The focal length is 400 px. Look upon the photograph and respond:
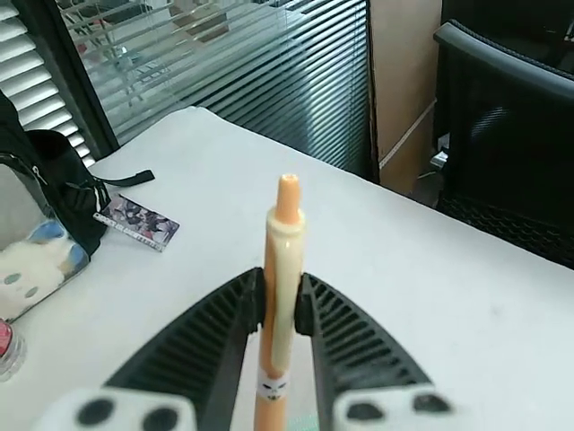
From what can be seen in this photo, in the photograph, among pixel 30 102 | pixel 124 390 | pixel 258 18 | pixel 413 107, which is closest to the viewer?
pixel 124 390

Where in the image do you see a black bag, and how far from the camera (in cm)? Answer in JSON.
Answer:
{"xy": [45, 180], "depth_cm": 44.8}

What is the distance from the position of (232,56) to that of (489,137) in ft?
1.836

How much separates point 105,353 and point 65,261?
123mm

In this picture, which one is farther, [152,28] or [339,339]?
[152,28]

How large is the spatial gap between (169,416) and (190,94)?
2.725 feet

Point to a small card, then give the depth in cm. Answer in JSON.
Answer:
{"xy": [137, 220], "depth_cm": 53.9}

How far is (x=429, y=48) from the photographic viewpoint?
140.7 centimetres

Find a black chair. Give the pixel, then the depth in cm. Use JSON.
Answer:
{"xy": [511, 145], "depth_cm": 56.1}

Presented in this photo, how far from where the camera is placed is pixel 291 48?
100.4cm

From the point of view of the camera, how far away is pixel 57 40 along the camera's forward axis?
57.1 centimetres

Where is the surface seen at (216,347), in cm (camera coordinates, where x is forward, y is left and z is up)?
(9.6, 1.9, -3.1)

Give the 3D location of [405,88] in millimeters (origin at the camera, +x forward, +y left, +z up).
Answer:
(1349, -361, 423)

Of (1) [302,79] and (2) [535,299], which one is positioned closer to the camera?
(2) [535,299]

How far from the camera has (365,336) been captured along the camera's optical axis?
0.101 meters

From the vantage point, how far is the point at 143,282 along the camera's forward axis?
502mm

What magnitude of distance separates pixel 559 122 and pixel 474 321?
244mm

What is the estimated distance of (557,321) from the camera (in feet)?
1.403

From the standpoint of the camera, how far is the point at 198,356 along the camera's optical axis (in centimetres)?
9.3

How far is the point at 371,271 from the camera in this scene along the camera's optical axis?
19.26 inches
